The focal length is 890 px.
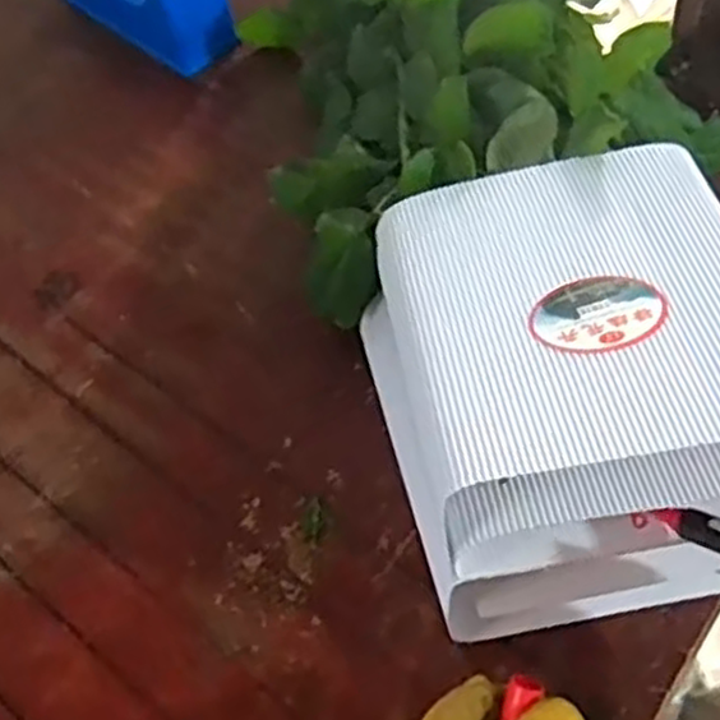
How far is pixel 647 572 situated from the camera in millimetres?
486

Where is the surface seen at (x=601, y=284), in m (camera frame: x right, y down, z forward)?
(0.124, -0.039, 0.451)

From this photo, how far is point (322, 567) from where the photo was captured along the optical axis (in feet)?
1.798

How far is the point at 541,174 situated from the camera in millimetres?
519

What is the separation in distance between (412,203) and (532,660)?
27.3cm

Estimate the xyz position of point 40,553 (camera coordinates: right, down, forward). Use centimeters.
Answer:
(-20.2, 12.2, 57.3)

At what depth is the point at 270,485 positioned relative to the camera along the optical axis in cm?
58.1

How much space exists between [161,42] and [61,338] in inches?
11.83

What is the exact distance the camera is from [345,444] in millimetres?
590

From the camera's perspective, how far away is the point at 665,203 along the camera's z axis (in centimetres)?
48.9

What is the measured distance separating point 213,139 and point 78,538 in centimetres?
36.3

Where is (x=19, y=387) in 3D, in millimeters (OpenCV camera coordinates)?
(-240, 19, 637)

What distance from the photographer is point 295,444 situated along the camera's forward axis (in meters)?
0.595

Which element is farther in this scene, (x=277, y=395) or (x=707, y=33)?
(x=707, y=33)

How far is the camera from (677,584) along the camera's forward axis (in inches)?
20.31

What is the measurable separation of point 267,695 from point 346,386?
0.204 m

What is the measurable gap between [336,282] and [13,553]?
0.878 feet

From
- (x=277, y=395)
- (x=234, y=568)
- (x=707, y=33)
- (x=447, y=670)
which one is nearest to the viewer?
(x=447, y=670)

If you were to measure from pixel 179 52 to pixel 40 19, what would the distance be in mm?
179

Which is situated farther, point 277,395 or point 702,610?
point 277,395

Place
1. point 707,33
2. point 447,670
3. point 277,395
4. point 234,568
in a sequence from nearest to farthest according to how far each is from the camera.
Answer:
point 447,670, point 234,568, point 277,395, point 707,33

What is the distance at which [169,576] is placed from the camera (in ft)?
1.823

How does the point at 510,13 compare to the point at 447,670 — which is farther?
the point at 510,13
